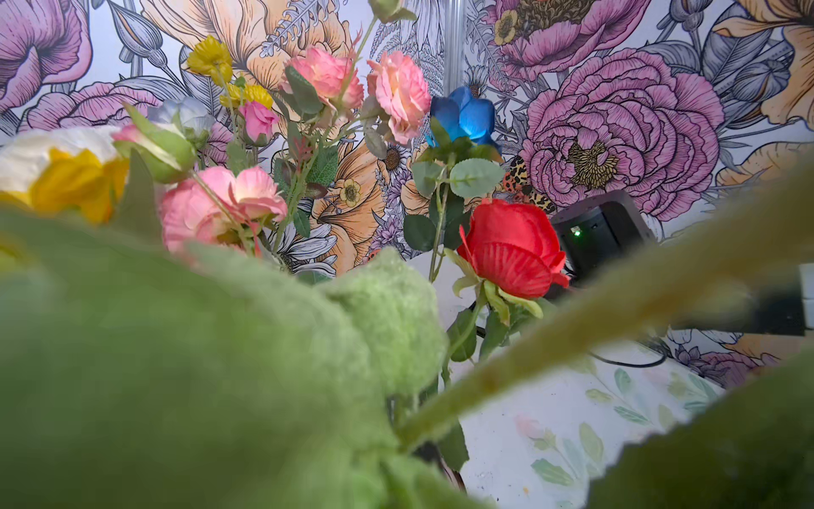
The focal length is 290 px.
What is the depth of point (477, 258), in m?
0.199
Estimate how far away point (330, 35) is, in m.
0.559
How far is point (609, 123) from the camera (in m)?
0.562
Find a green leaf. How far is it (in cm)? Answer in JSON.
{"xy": [476, 175], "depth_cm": 23.6}
